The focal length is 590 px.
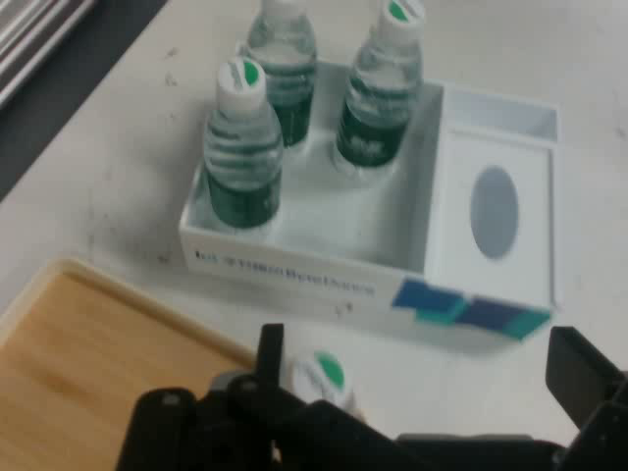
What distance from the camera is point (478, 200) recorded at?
0.505 m

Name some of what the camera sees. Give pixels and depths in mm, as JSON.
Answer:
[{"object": "tray", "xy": [78, 362], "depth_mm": 471}, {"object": "box", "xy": [295, 281], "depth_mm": 492}]

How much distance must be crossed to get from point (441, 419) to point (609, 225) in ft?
0.841

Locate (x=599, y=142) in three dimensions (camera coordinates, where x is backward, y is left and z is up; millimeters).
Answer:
(-613, -291, 94)

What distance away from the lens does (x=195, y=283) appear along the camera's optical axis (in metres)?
0.511

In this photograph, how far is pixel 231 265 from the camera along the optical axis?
1.607ft

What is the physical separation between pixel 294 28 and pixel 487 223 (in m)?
0.220

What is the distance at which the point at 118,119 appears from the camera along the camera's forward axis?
1.894 feet

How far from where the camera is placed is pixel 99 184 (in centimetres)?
54.5

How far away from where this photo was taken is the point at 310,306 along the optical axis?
511 millimetres

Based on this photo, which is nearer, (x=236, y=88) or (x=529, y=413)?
(x=236, y=88)

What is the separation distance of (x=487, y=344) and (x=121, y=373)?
30.2 centimetres

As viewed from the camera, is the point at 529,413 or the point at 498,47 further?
the point at 498,47

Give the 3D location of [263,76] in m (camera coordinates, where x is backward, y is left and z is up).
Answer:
(-0.382, 0.033, 0.102)

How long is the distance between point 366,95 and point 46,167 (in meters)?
0.301

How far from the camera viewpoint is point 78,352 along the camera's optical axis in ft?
1.557

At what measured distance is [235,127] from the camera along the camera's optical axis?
405 millimetres
